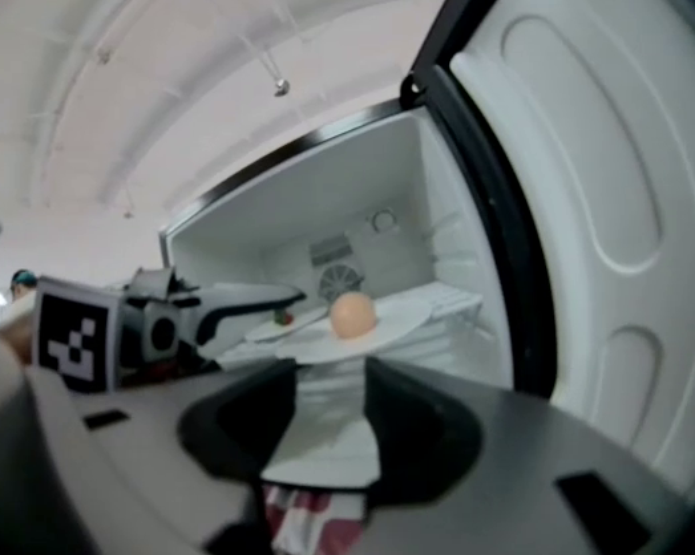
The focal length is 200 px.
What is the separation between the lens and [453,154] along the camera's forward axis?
0.15 meters

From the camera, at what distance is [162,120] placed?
142.0 cm

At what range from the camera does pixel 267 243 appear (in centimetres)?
38.8

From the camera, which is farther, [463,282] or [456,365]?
[456,365]

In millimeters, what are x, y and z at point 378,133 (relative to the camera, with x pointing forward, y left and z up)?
(174, -34, 144)

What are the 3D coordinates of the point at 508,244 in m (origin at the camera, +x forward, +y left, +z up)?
(0.119, -0.111, 0.021)

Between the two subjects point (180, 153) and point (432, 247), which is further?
point (180, 153)

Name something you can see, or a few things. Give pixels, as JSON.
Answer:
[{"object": "plate", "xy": [396, 320]}]

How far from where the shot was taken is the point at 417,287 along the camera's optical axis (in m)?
0.36

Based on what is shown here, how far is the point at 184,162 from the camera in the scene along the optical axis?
2.19 m

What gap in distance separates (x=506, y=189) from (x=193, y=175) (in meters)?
3.94

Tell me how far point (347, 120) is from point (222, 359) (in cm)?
34.6

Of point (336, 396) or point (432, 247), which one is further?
point (336, 396)

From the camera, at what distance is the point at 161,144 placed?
1.70 m

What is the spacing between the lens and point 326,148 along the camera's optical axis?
176mm

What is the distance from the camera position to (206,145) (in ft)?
7.01

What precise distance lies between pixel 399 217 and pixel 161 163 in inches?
142.56

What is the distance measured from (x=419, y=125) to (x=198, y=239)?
1.065 feet
